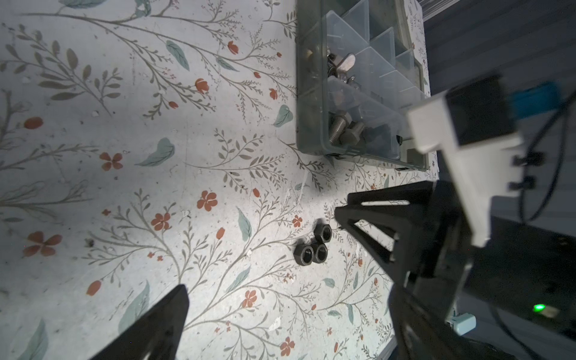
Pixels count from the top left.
Q: Project the fingertip-to-nut at pixel (322,230) vector onto the approach axis: how long is it?
[A] 13.2 centimeters
[B] 23.4 centimeters
[C] 73.8 centimeters
[D] 41.6 centimeters
A: [A] 13.2 centimeters
Q: For alignment with the nut at pixel (322,230), would you move the gripper left or right?
[A] right
[B] left
A: [A] right
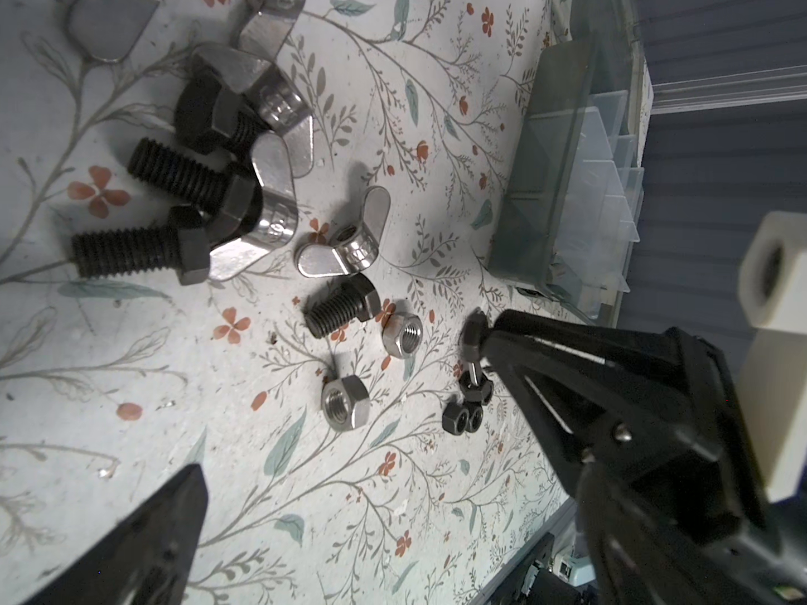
Q: Project the fingertip-to-silver nut at pixel (344,397) vector onto the approach axis: how long is it?
[A] 7.5 centimeters
[B] 24.8 centimeters
[C] 13.7 centimeters
A: [A] 7.5 centimeters
Q: For alignment with the silver nut at pixel (344,397), would you move the gripper left or right?
[A] left
[B] right
A: [A] left
